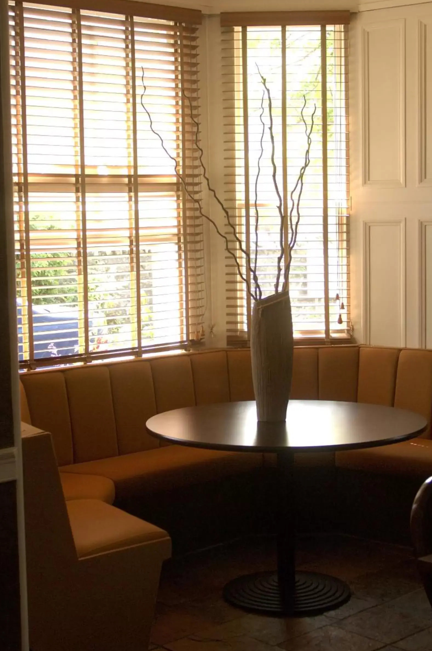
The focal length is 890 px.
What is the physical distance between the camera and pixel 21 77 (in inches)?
161

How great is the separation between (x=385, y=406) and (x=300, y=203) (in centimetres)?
135

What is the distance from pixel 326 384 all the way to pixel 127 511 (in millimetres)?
1286

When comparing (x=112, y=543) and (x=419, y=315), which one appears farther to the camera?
(x=419, y=315)

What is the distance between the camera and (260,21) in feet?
15.5

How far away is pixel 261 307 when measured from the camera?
353 centimetres

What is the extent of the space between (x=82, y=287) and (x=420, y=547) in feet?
8.93

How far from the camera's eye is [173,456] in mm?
4051

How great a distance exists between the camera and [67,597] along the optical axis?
2.80 meters

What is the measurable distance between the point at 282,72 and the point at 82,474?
2.39m

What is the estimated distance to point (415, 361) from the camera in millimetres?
4381

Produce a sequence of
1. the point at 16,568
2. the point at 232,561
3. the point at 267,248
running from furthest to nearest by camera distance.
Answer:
the point at 267,248 > the point at 232,561 > the point at 16,568

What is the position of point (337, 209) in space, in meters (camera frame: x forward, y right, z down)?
(4.90, 0.67, -0.64)

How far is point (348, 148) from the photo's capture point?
4889 millimetres

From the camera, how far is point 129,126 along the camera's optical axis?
178 inches

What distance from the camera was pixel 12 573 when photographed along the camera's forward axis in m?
2.69

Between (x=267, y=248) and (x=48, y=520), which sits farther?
(x=267, y=248)

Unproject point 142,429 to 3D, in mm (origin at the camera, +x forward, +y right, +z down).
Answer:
(4245, -351, 496)

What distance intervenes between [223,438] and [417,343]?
182cm

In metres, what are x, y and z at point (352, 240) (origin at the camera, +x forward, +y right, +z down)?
(4.92, 0.76, -0.47)

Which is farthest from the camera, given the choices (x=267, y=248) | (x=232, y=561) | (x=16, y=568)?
(x=267, y=248)

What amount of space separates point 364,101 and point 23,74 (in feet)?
6.02
